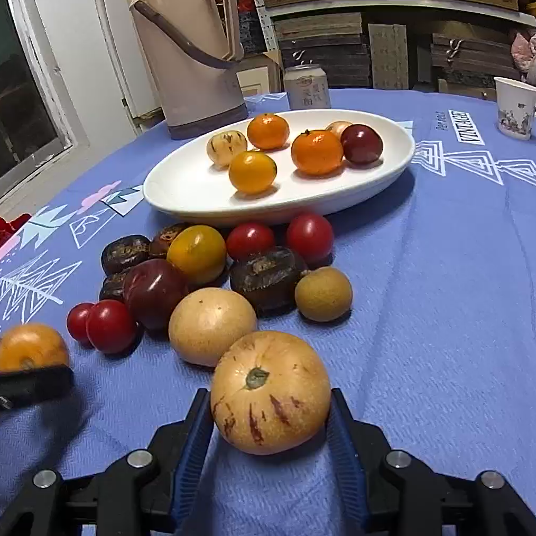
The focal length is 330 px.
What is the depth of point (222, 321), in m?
0.15
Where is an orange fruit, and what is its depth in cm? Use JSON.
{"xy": [268, 132], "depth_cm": 31.4}
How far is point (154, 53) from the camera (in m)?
0.39
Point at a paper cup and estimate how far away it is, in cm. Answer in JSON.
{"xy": [511, 123], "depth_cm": 29.7}
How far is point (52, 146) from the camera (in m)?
1.11
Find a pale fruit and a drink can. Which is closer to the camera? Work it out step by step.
Pale fruit: pixel (209, 319), depth ≈ 14.9 cm
Drink can: pixel (306, 84), depth ≈ 38.2 cm
Depths: 14.9 < 38.2
Closer: pale fruit
